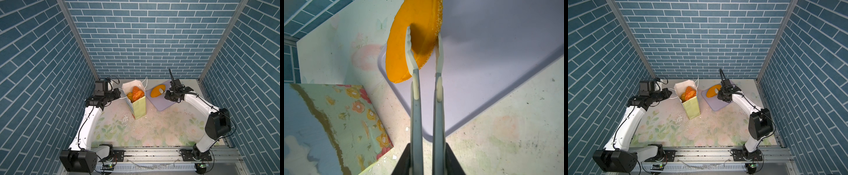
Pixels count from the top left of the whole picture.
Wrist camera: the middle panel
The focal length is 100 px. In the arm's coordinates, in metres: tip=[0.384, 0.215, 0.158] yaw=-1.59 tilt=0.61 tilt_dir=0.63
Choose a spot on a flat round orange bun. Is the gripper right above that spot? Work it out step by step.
Flat round orange bun: pixel (399, 50)
Going straight down, the gripper lands at: (449, 115)
Offset right in the image ≈ -0.061 m
Offset up in the image ≈ 0.113 m
Image right, in the arm's axes = (cos(yaw), sin(yaw)) = (cos(-1.59), sin(-1.59)) = (-0.019, -1.000)
Image up, in the arm's axes = (-sin(yaw), cos(yaw)) = (1.000, -0.019)
Move = offset right × image right + offset up × image up = -0.061 × (-0.019, -1.000) + 0.113 × (1.000, -0.019) = (0.114, 0.059) m
New position = tip + move = (0.384, 0.215) + (0.114, 0.059) = (0.498, 0.274) m
Distance to move = √(0.114² + 0.059²) = 0.128 m
Lined up (within 0.02 m)? 0.128 ≥ 0.02, so no
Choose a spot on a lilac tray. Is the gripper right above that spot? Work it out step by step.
Lilac tray: pixel (496, 60)
Going straight down, the gripper lands at: (449, 115)
Offset right in the image ≈ 0.090 m
Offset up in the image ≈ 0.105 m
Image right, in the arm's axes = (cos(yaw), sin(yaw)) = (cos(-1.59), sin(-1.59)) = (-0.019, -1.000)
Image up, in the arm's axes = (-sin(yaw), cos(yaw)) = (1.000, -0.019)
Move = offset right × image right + offset up × image up = 0.090 × (-0.019, -1.000) + 0.105 × (1.000, -0.019) = (0.103, -0.092) m
New position = tip + move = (0.384, 0.215) + (0.103, -0.092) = (0.487, 0.123) m
Distance to move = √(0.103² + (-0.092)²) = 0.138 m
Lined up (within 0.02 m)? 0.138 ≥ 0.02, so no
